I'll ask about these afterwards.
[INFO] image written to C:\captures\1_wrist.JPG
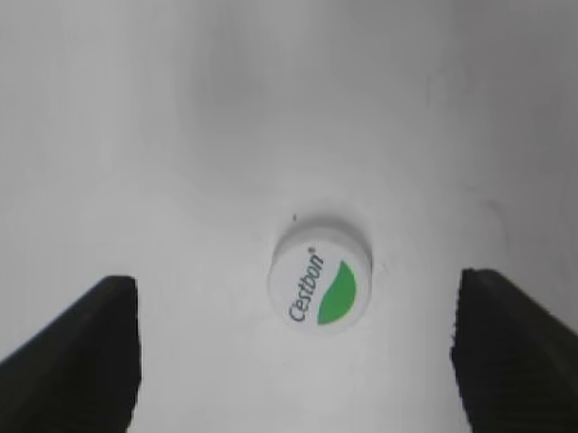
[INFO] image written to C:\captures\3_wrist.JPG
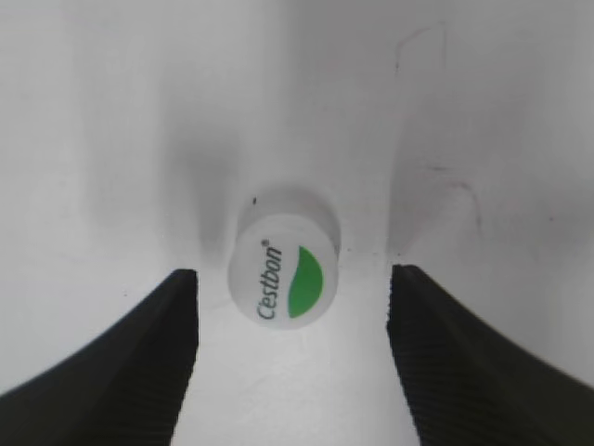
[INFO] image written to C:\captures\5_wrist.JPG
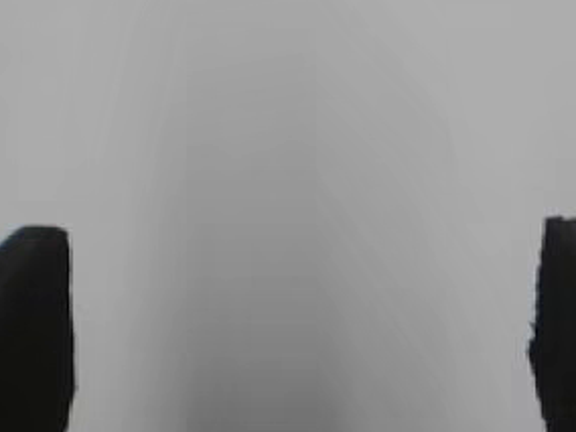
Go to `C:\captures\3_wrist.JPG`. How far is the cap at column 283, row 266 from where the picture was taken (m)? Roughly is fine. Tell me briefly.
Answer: About 0.12 meters from the camera.
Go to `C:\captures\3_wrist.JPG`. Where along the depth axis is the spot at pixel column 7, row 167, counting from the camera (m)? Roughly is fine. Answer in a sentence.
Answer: The spot at pixel column 7, row 167 sits about 0.13 meters away.
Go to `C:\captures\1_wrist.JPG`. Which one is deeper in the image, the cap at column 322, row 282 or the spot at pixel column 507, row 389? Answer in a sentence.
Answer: It's the cap at column 322, row 282.
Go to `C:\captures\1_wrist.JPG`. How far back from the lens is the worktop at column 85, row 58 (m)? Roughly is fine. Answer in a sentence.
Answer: It's about 0.19 meters away.
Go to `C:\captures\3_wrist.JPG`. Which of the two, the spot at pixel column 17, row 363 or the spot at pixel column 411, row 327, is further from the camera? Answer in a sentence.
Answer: The spot at pixel column 17, row 363 is further.
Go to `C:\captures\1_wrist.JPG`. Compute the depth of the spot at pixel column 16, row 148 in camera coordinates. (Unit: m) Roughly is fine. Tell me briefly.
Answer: Roughly 0.20 meters from the viewpoint.
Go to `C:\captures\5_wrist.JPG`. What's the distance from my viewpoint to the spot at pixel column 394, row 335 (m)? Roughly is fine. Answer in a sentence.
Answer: It's roughly 0.36 meters from the lens.
